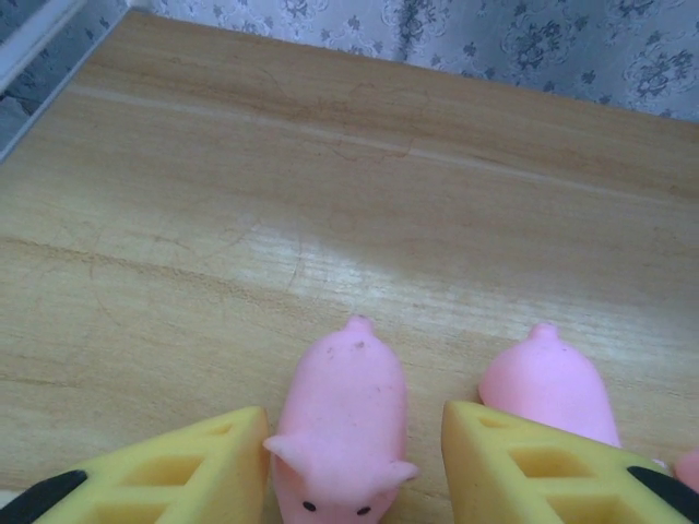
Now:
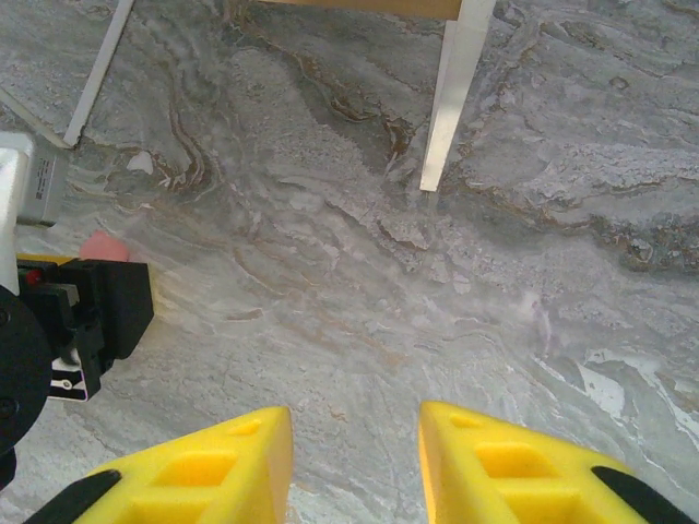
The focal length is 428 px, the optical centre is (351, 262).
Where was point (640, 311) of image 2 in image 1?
out of view
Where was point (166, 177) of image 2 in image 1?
out of view
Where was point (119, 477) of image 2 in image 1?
on the gripper
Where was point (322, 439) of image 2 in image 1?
out of view
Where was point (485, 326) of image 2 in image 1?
out of view
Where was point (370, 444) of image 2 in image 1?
out of view
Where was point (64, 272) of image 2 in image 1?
moved
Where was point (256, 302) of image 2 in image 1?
out of view
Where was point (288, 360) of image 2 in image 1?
out of view
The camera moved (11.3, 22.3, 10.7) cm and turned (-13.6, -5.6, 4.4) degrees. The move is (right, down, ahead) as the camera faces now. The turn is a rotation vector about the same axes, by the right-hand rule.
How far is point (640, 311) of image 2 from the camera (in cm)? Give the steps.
In image 1: out of view, so can't triangulate
Depth by eye: about 28.1 cm
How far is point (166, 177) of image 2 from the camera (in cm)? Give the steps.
In image 1: out of view, so can't triangulate
Depth by eye: about 32.3 cm
